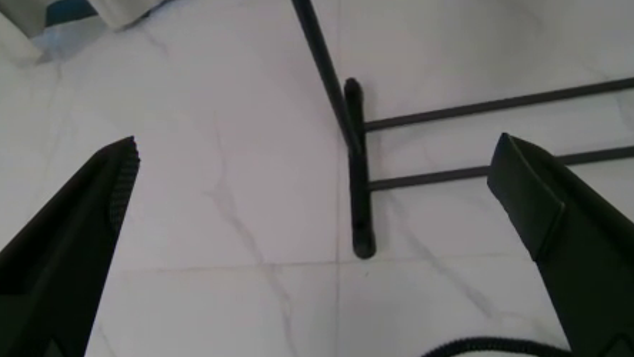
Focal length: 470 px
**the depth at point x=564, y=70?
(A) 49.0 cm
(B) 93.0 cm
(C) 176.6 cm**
B

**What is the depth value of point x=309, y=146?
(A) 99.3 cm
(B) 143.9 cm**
A

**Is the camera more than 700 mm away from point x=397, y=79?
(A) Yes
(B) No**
A

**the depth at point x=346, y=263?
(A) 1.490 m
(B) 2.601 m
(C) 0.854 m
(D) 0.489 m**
C

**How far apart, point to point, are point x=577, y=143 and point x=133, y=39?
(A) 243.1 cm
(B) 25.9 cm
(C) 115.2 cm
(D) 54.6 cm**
C

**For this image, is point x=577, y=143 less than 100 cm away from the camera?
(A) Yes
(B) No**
A

